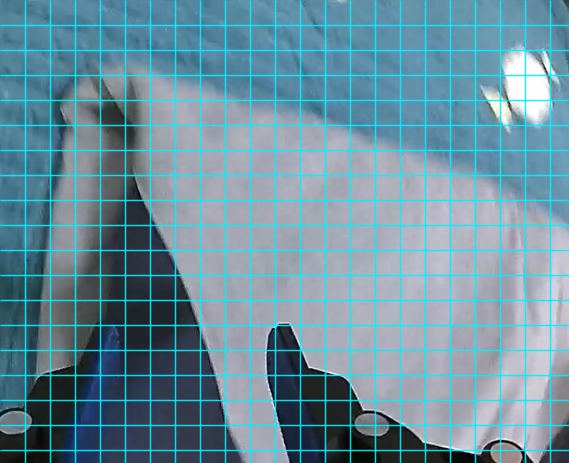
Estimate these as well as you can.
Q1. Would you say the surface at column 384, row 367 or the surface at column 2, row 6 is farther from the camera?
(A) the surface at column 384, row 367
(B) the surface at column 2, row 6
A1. A

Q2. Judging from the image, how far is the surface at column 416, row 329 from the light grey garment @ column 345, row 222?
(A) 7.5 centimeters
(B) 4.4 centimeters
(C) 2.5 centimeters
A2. A

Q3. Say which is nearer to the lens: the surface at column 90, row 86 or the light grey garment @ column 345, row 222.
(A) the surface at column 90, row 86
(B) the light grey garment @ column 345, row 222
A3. A

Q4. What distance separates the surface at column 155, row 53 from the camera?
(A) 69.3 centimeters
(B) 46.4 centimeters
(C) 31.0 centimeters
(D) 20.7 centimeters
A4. D

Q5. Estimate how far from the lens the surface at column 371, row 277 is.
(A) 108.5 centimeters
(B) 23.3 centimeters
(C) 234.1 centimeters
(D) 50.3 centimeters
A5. B

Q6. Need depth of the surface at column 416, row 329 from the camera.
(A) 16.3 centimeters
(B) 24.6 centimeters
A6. B

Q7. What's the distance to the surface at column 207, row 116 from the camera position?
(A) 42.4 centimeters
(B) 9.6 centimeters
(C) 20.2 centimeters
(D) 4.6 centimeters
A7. C

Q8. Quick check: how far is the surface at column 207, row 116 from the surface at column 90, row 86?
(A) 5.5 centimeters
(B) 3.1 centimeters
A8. A

